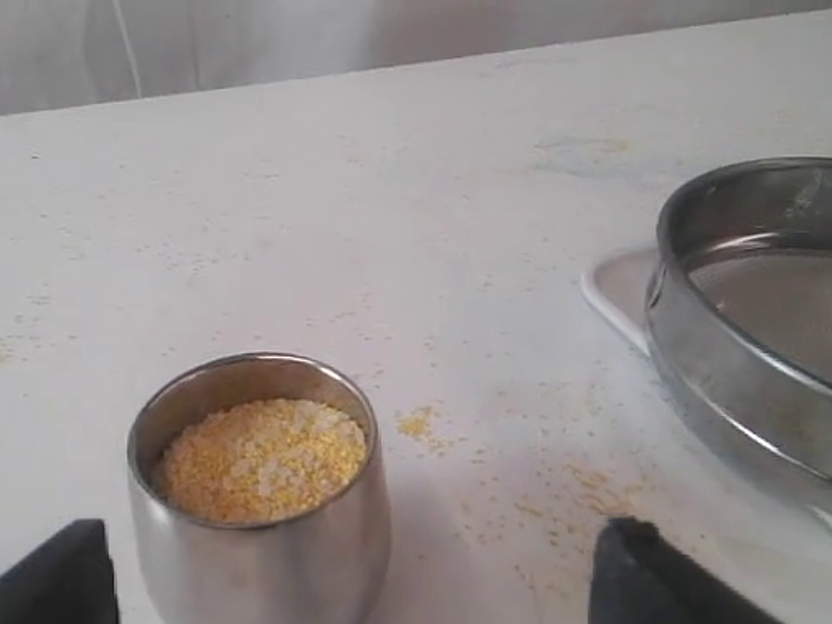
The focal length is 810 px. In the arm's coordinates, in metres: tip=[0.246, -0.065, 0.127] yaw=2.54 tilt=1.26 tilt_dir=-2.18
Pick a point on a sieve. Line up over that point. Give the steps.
Sieve: at (760, 309)
Where the gripper would land: below the picture
Offset right in the picture ≈ 0.192 m
Offset up in the picture ≈ 0.236 m
Picture right, in the arm's axes = (cos(yaw), sin(yaw)) = (cos(2.54), sin(2.54)) = (-0.824, 0.566)
Picture up, in the arm's axes = (-sin(yaw), cos(yaw)) = (-0.566, -0.824)
Move = offset right × picture right + offset up × picture up = 0.192 × (-0.824, 0.566) + 0.236 × (-0.566, -0.824) = (-0.292, -0.086) m
Goal = tip + move = (0.246, -0.065) + (-0.292, -0.086) = (-0.046, -0.151) m
Length of the move = √((-0.292)² + (-0.086)²) = 0.304 m
Lined up before the move (within 0.02 m)? 0.304 ≥ 0.02, so no
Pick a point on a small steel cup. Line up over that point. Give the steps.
Small steel cup: at (264, 598)
Where the gripper would land: below the picture
Offset right in the picture ≈ -0.020 m
Offset up in the picture ≈ 0.048 m
Picture right, in the arm's axes = (cos(yaw), sin(yaw)) = (cos(2.54), sin(2.54)) = (-0.824, 0.566)
Picture up, in the arm's axes = (-sin(yaw), cos(yaw)) = (-0.566, -0.824)
Move = offset right × picture right + offset up × picture up = -0.020 × (-0.824, 0.566) + 0.048 × (-0.566, -0.824) = (-0.011, -0.051) m
Goal = tip + move = (0.246, -0.065) + (-0.011, -0.051) = (0.235, -0.116) m
Length of the move = √((-0.011)² + (-0.051)²) = 0.052 m
Lined up before the move (within 0.02 m)? 0.052 ≥ 0.02, so no
